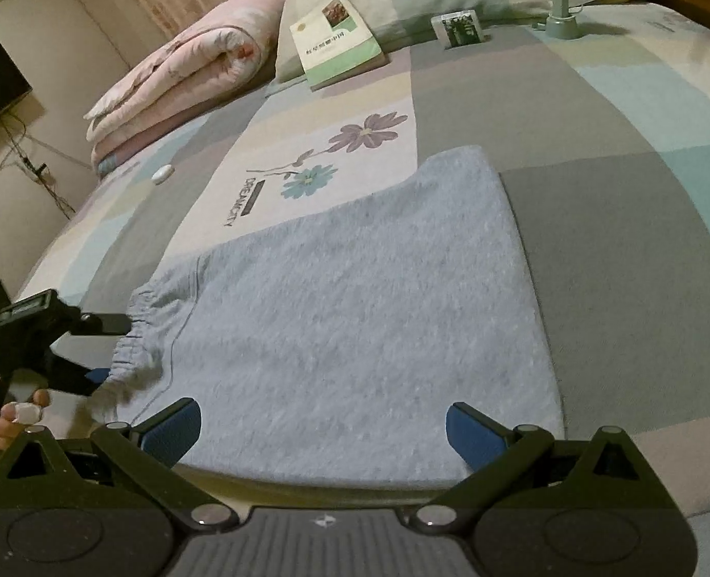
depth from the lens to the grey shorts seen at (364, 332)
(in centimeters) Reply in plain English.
From the viewpoint of this photo, the grey shorts seen at (364, 332) is 23.6 centimeters away.
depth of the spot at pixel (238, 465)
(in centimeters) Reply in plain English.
From the viewpoint of this photo, the spot at pixel (238, 465) is 19.4 centimeters away.
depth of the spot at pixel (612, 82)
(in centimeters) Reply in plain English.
From the viewpoint of this photo, the spot at pixel (612, 82) is 35.3 centimeters away.
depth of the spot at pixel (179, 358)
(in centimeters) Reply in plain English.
From the viewpoint of this photo, the spot at pixel (179, 358) is 27.8 centimeters away.
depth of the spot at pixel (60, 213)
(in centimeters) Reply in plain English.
From the viewpoint of this photo, the spot at pixel (60, 213) is 149.9 centimeters away.
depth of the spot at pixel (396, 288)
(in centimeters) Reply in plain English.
From the viewpoint of this photo, the spot at pixel (396, 288) is 25.1 centimeters away.
